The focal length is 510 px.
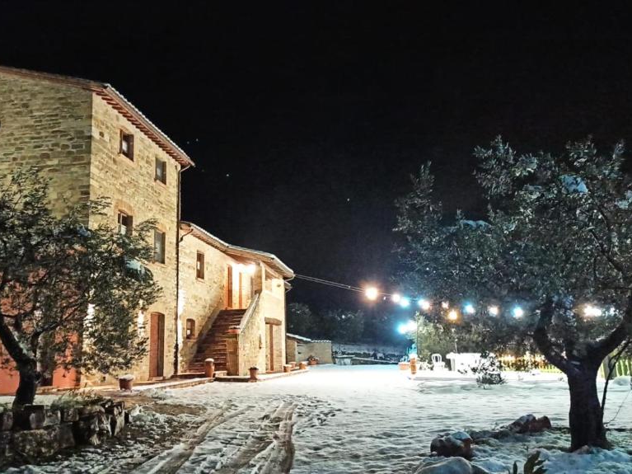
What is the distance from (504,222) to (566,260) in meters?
0.78

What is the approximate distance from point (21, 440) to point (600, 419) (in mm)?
6300

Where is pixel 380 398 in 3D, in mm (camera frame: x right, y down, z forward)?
(1458, 3687, 11800)

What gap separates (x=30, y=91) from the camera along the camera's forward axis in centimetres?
1362

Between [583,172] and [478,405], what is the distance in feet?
19.0

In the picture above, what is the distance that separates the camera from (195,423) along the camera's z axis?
8218mm

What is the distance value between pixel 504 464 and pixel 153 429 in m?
4.92

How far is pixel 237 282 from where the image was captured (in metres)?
23.2

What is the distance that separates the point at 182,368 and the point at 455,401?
9.89 meters

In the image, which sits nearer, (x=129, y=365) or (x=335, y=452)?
(x=335, y=452)

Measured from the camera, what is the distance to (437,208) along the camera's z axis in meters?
6.54

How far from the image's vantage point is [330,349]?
36.1 meters

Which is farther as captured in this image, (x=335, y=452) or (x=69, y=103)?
(x=69, y=103)

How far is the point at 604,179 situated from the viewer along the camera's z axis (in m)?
5.40

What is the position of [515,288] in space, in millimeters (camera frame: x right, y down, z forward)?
(2112, 552, 5542)

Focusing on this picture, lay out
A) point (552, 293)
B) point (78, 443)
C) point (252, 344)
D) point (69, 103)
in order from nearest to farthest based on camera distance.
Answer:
point (552, 293)
point (78, 443)
point (69, 103)
point (252, 344)

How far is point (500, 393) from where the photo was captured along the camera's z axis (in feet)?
38.9

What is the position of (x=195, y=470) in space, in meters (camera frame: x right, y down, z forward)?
(-1.28, 2.48, 5.42)

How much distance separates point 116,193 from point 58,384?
17.6ft

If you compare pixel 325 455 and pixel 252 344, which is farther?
pixel 252 344

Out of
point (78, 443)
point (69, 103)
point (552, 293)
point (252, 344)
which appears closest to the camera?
point (552, 293)

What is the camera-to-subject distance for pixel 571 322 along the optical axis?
18.8 ft

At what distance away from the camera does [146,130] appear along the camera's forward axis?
1612 centimetres
